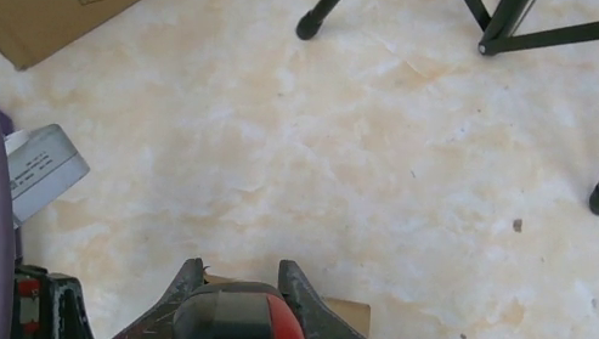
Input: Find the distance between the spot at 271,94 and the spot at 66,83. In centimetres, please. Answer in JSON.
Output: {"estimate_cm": 18.8}
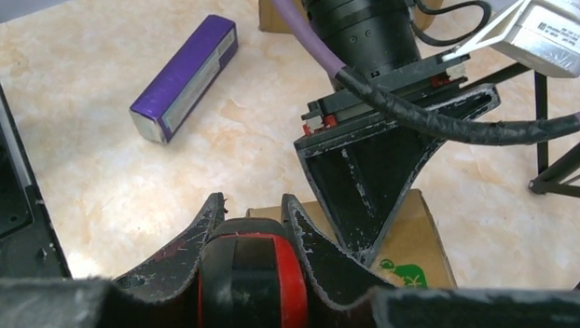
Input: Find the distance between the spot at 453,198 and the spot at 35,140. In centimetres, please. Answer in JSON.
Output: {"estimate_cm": 50.4}
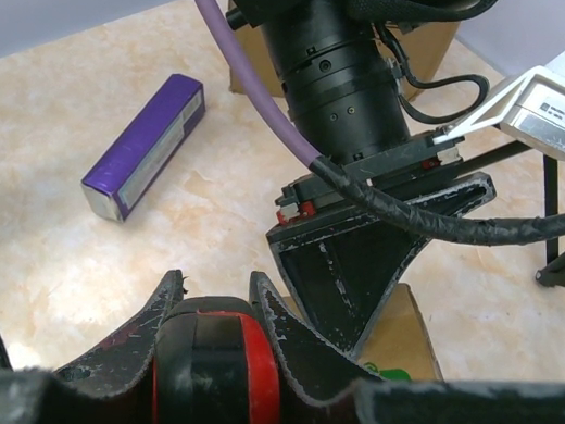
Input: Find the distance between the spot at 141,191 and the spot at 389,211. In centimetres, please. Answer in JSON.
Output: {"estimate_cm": 37.7}
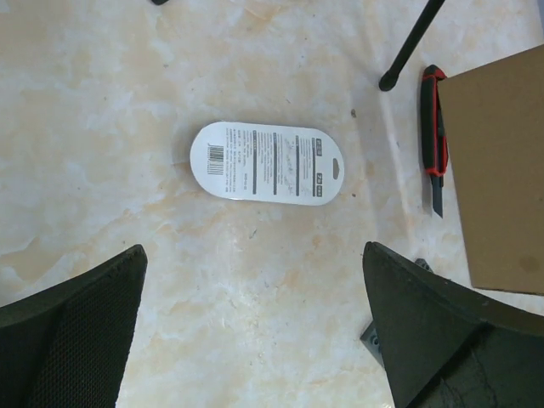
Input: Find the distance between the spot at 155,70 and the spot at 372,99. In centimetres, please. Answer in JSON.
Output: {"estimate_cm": 25.5}
